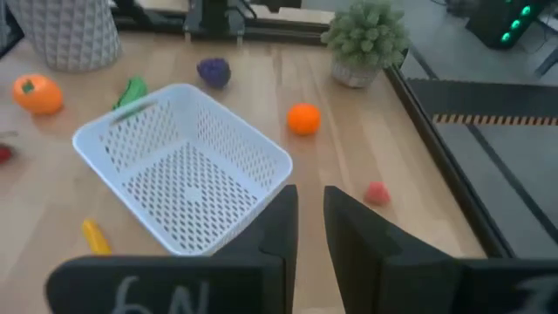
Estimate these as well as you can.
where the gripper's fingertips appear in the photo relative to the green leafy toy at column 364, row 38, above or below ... below
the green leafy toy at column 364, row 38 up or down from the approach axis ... up
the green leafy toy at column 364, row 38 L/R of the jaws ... right
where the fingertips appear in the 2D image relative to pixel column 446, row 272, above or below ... above
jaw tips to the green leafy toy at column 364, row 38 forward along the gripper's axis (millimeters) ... 412
